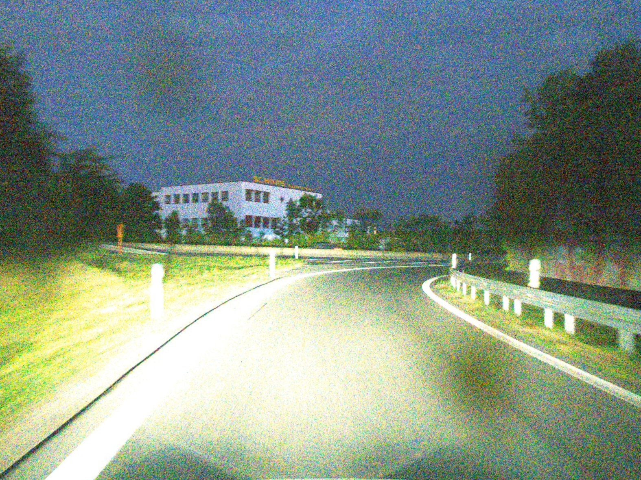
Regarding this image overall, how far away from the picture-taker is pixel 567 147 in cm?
1547

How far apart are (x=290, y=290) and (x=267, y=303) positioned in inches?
175

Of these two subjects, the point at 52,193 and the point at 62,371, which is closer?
the point at 62,371

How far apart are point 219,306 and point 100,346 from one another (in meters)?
6.05

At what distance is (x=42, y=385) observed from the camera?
21.9 feet

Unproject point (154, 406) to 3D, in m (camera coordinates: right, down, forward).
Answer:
(-1.48, 1.42, 5.84)

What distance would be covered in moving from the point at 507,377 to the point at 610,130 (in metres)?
7.69

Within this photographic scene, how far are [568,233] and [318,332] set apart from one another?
697 centimetres

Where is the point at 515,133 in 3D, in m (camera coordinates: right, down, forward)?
(14.73, -7.67, 49.89)

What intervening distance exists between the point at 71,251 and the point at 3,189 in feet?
19.1

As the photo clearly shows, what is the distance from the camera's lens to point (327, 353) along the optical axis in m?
8.97

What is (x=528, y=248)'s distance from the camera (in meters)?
20.2

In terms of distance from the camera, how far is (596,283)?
1454 cm

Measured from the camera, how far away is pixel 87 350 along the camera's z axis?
855 centimetres

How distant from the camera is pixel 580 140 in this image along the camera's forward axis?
569 inches

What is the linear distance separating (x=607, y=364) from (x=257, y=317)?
6400 mm

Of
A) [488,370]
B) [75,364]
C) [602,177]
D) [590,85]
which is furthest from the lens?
[590,85]

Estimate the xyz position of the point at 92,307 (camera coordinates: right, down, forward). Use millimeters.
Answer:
(-4842, 1368, 13856)

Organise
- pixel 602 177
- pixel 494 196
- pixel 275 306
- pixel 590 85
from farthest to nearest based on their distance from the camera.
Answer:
1. pixel 590 85
2. pixel 494 196
3. pixel 275 306
4. pixel 602 177

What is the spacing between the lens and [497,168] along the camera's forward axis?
73.5 ft

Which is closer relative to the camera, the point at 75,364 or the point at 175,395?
the point at 175,395

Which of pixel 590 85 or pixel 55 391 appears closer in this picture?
pixel 55 391

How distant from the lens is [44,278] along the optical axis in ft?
50.0
